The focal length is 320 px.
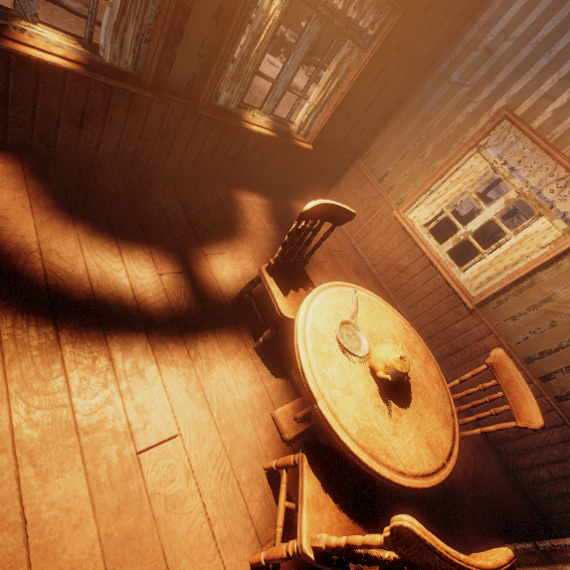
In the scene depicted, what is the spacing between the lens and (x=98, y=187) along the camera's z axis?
2.80 meters

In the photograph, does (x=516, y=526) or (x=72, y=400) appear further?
(x=516, y=526)

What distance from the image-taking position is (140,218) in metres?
2.86

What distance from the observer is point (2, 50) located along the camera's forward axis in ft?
6.65

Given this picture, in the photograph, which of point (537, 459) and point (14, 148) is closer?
point (14, 148)

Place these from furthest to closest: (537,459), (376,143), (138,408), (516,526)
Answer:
(376,143) > (537,459) > (516,526) > (138,408)

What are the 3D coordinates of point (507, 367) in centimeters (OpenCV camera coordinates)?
(169, 62, 239)

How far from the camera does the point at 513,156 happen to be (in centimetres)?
334

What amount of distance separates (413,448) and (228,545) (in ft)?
3.82

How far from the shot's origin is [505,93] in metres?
3.38

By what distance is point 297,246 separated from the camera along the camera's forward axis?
8.32 ft

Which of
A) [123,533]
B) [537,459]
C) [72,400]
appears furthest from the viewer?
[537,459]

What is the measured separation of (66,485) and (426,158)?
4.61 m

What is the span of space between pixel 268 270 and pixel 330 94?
7.63 ft

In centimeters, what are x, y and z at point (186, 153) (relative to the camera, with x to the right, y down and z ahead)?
(-103, -138, 330)

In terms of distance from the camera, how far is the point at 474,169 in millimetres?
3631

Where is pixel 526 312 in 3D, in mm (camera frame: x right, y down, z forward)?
(2673, 301, 3462)

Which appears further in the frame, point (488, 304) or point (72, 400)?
point (488, 304)

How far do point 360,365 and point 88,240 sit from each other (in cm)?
219

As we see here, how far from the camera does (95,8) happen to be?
6.86 feet

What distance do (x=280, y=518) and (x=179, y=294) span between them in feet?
5.46

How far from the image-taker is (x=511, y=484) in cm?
354

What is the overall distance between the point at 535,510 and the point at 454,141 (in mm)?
4279
